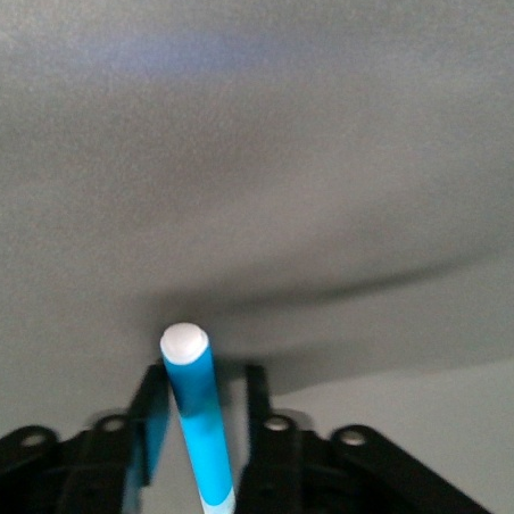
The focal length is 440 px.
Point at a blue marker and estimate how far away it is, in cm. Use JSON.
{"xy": [183, 343], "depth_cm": 13.1}
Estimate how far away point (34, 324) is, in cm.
13.4
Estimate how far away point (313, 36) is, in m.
0.090
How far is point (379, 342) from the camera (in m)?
0.139
